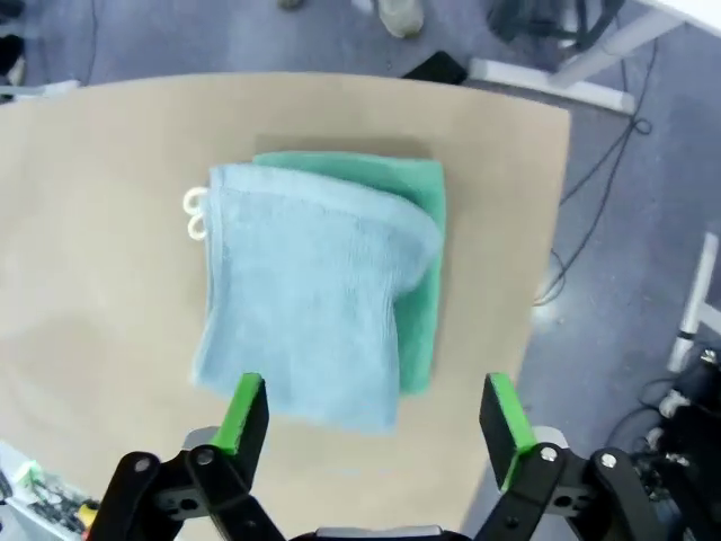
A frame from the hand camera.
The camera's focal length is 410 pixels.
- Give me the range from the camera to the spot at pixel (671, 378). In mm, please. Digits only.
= 1163
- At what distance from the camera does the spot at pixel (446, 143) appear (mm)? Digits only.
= 289
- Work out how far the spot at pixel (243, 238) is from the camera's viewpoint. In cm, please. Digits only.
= 28.2
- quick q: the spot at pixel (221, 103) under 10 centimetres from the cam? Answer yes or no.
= No
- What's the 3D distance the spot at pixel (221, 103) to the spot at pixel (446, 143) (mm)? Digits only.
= 188
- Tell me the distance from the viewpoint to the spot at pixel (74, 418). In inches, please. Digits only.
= 17.7
